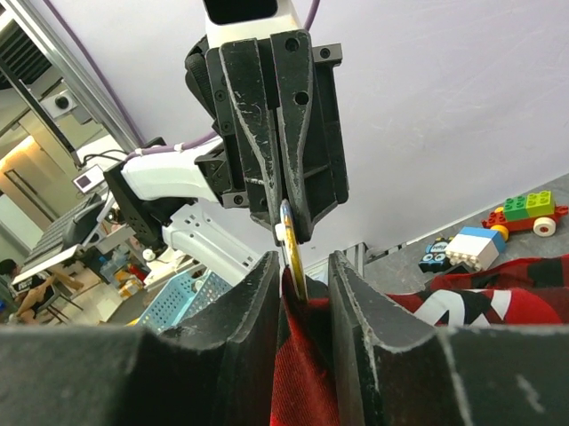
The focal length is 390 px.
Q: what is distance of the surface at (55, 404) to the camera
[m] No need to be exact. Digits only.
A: 0.03
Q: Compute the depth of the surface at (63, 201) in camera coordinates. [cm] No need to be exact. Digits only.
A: 525
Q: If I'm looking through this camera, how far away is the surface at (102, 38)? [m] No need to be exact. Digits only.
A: 0.73
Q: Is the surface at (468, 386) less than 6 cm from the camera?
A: Yes.
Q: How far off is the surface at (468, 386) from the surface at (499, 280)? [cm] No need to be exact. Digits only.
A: 54
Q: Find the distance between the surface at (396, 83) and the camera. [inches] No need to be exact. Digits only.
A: 27
